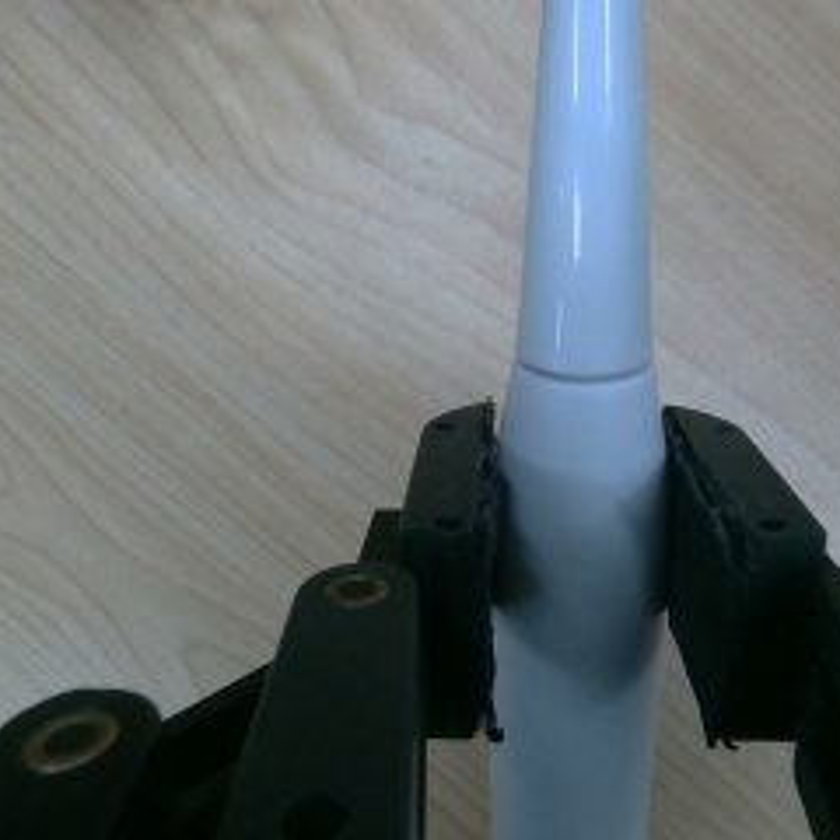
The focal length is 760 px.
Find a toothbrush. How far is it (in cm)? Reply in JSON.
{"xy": [579, 425], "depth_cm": 8.2}
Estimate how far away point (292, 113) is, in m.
0.168
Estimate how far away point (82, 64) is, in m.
0.169
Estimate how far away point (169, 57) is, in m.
0.169
